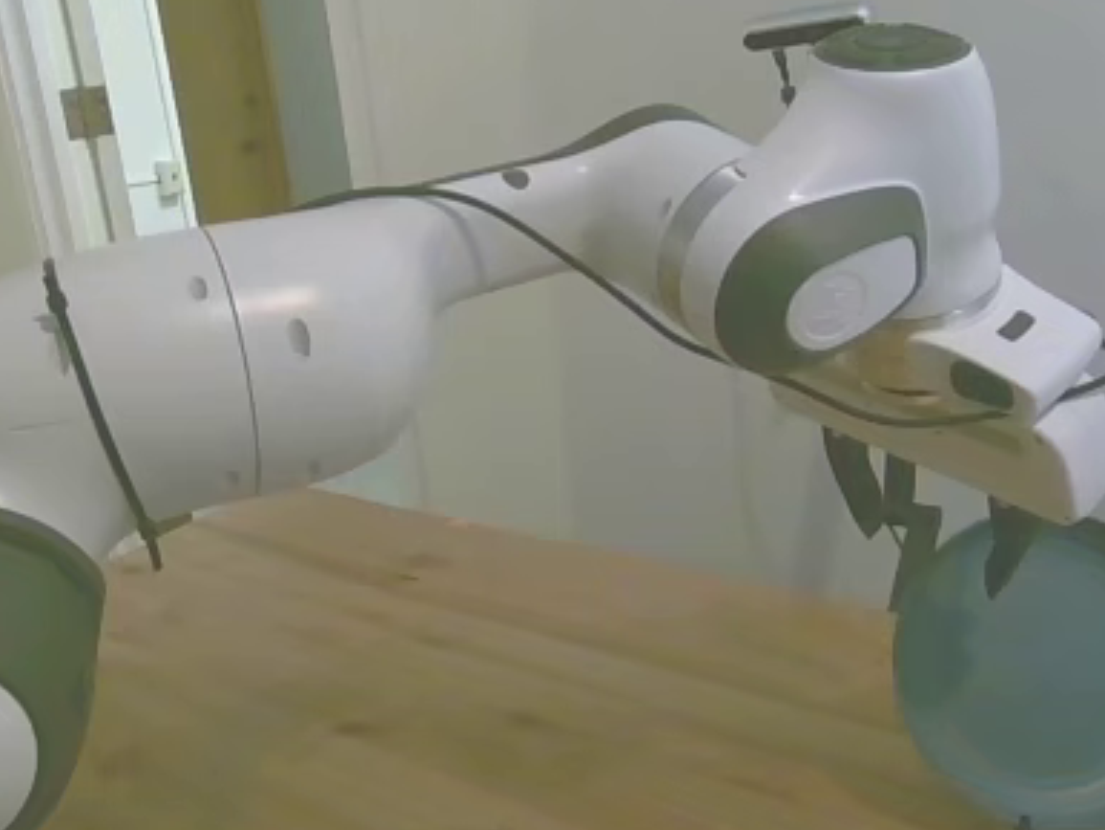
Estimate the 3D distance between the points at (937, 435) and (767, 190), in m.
0.208
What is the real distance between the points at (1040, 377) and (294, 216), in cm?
35.6
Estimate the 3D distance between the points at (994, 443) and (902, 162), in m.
0.176
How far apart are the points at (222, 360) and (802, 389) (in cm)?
41.1
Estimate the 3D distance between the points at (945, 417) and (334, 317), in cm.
36.9
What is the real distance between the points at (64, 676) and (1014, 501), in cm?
49.4
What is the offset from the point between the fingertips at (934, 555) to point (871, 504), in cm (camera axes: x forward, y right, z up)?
1.4, -3.4, 3.0
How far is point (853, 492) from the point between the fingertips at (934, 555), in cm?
6.1
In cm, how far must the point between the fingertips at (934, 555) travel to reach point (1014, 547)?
7.4
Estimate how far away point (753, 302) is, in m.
0.488
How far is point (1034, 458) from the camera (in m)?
0.565
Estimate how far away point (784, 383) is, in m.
0.691
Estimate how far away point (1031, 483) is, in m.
0.577
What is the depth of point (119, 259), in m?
0.407
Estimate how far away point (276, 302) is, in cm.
39.9
